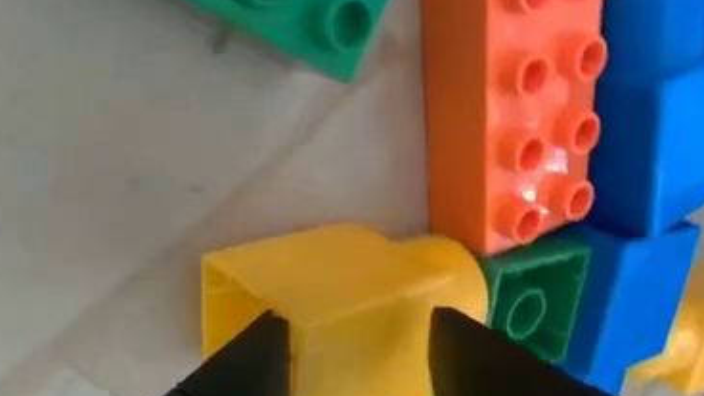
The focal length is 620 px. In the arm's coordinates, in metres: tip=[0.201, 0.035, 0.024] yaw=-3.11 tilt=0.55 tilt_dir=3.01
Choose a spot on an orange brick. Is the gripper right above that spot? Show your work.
Orange brick: pixel (521, 81)
Spot straight below the gripper: (355, 328)
Gap right in the image ≈ 0.040 m
Gap up in the image ≈ 0.039 m
Image right, in the arm's axes = (cos(yaw), sin(yaw)) = (cos(-3.11), sin(-3.11)) = (-1.000, -0.032)
Image up, in the arm's axes = (-sin(yaw), cos(yaw)) = (0.032, -1.000)
Move = gap right · image right + gap up · image up = 0.040 · (-1.000, -0.032) + 0.039 · (0.032, -1.000) = (-0.039, -0.040) m
Goal = tip + move = (0.201, 0.035) + (-0.039, -0.040) = (0.162, -0.005) m
Length of the move = √((-0.039)² + (-0.040)²) = 0.056 m
Lined up (within 0.02 m)? 0.056 ≥ 0.02, so no
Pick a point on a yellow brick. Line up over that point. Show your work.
Yellow brick: pixel (322, 320)
Spot straight below the gripper: (355, 328)
Gap right in the image ≈ -0.011 m
Gap up in the image ≈ 0.009 m
Image right, in the arm's axes = (cos(yaw), sin(yaw)) = (cos(-3.11), sin(-3.11)) = (-1.000, -0.032)
Image up, in the arm's axes = (-sin(yaw), cos(yaw)) = (0.032, -1.000)
Move = gap right · image right + gap up · image up = -0.011 · (-1.000, -0.032) + 0.009 · (0.032, -1.000) = (0.011, -0.009) m
Goal = tip + move = (0.201, 0.035) + (0.011, -0.009) = (0.212, 0.026) m
Length of the move = √(0.011² + (-0.009)²) = 0.014 m
Lined up before the move (within 0.02 m)? 0.014 < 0.02, so yes
